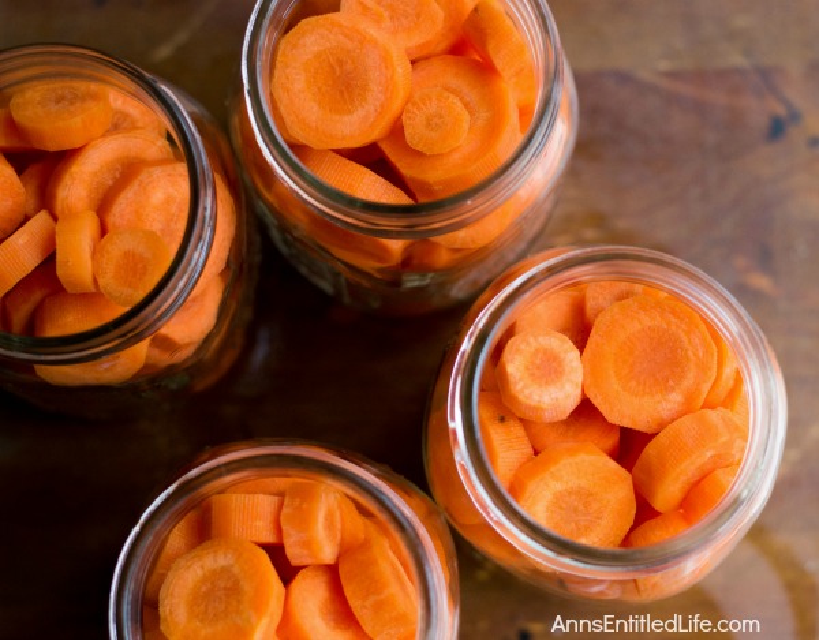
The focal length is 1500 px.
Looking at this photo, what's the depth of the carrot filled jar at [605, 423]? -> Roughly 14.8 in from the viewpoint.
which is deeper the spot at pixel [296, 329] or the spot at pixel [624, 482] -> The spot at pixel [296, 329] is deeper.
Give the depth of the spot at pixel [134, 105] relative to the camera. -> Its depth is about 15.7 in.
Along the viewing direction, how far away is the glass mason jar at [496, 502]? -> Maybe 13.9 in.
Using depth, how far is the sliced carrot at [478, 137] from the carrot filled jar at [605, 423]? -> Approximately 3.1 in.
I need to know: is the sliced carrot at [478, 137] over 11 in from the camera? True or false? -> True.
Please give distance of the glass mason jar at [496, 502] from the spot at pixel [134, 105]. -> Best guess: 5.7 in.
